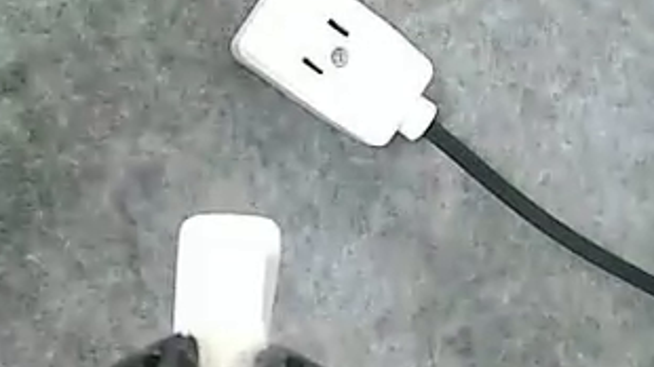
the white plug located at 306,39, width Measured across, the white plug located at 306,39 comes to 3.1 cm.
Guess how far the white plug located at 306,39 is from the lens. The camera sees the white plug located at 306,39 at a depth of 26.0 cm.
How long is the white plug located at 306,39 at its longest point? Measured end to end, the white plug located at 306,39 is approximately 5.9 cm.
